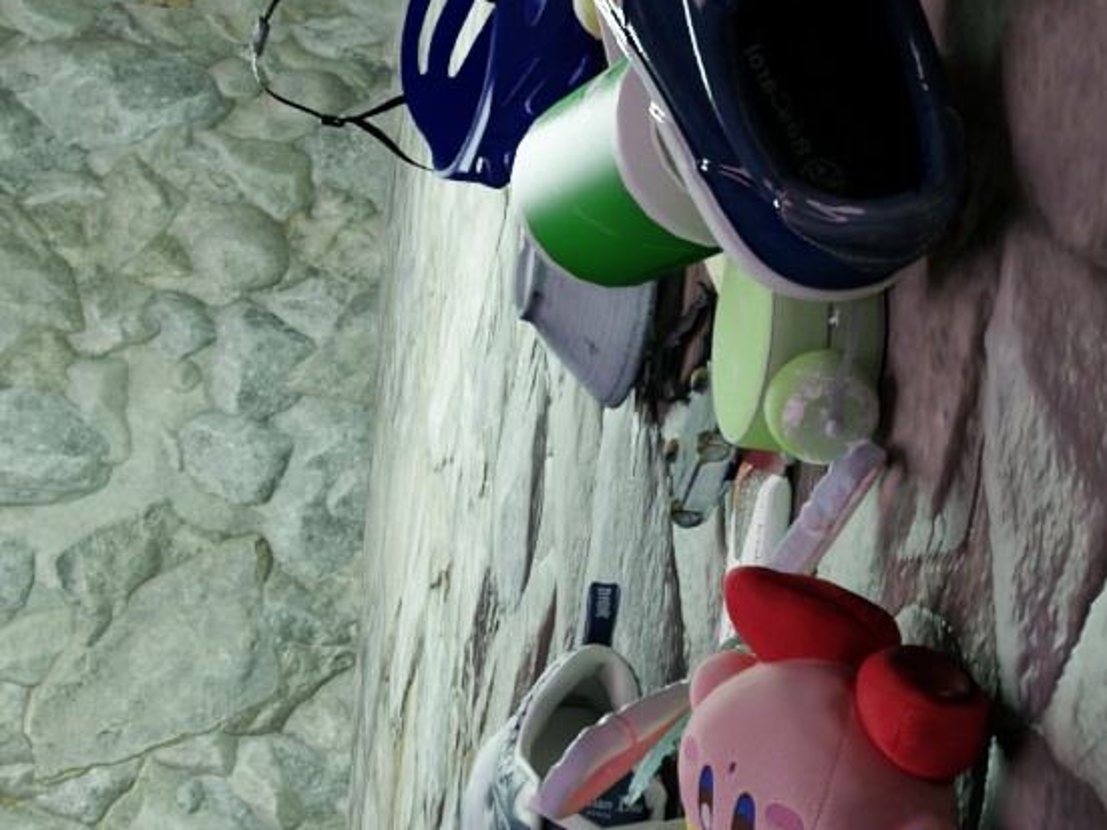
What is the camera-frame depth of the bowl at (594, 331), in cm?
97.5
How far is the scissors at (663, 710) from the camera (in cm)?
61.0
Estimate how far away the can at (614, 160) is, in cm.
75.2
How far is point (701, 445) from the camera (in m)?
0.769
